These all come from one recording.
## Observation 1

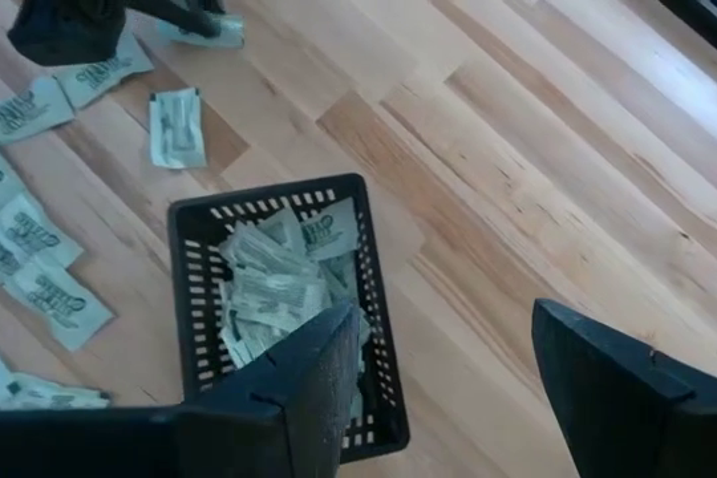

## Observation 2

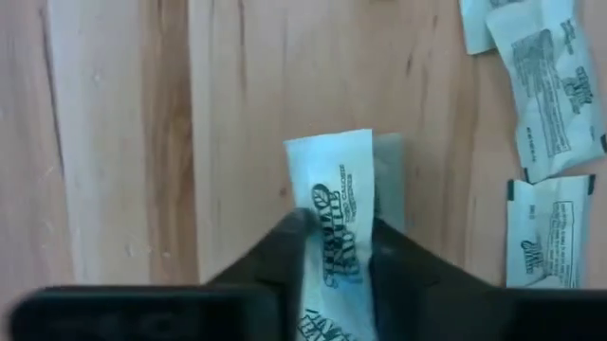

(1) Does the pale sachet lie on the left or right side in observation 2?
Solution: Right
